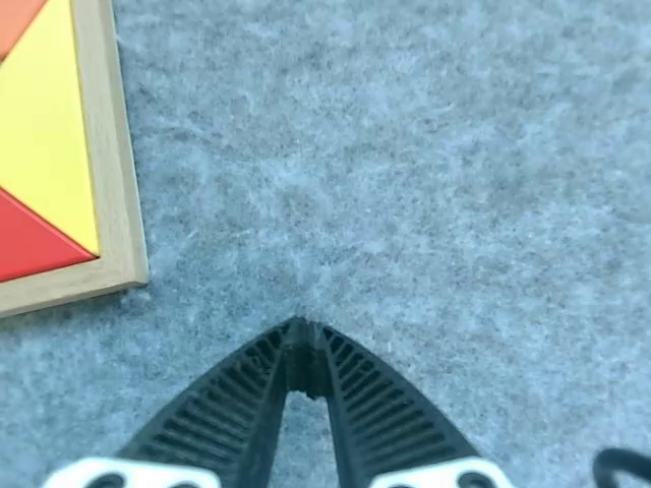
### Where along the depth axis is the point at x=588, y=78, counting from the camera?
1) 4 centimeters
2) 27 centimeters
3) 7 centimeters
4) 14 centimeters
4)

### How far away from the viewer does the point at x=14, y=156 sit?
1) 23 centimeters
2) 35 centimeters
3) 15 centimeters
3)

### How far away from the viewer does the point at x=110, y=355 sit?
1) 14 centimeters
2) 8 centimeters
1)

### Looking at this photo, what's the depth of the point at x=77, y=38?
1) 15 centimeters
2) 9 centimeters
1)

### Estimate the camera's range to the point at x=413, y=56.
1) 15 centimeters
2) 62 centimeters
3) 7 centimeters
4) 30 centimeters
1)

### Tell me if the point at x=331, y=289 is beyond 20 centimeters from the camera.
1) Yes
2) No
2)

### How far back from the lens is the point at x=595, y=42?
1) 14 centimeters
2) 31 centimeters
1)

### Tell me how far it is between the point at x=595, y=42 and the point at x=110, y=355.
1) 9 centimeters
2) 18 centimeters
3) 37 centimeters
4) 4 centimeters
2)

